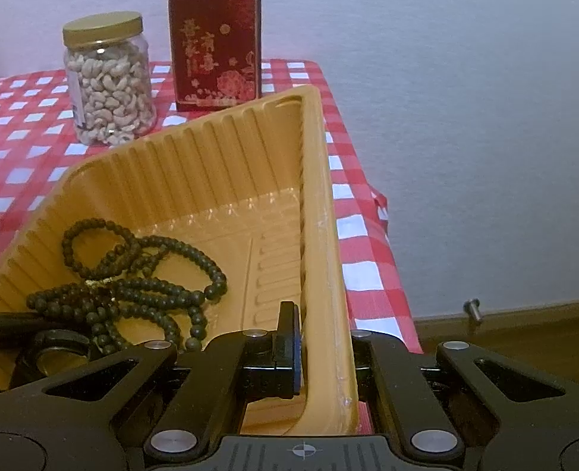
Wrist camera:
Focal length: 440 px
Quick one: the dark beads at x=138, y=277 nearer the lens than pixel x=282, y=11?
Yes.

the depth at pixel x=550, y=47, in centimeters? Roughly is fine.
It's about 71 cm away.

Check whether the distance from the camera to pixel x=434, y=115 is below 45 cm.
No.

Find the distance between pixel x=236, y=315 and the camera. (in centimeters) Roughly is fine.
It's about 21 cm away.

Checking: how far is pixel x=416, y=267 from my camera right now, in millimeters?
Close to 1040 mm.

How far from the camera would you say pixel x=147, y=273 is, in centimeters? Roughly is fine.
Roughly 28 cm from the viewpoint.

